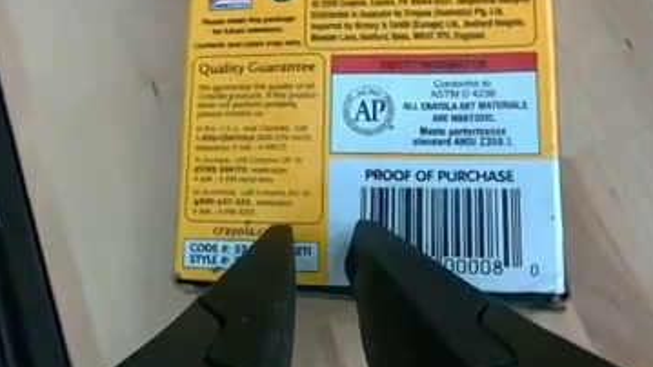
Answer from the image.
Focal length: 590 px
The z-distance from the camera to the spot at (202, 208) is 4.1 inches.
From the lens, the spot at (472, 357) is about 2.6 inches away.
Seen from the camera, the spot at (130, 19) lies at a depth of 5.0 inches.
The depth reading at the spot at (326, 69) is 4.2 inches.
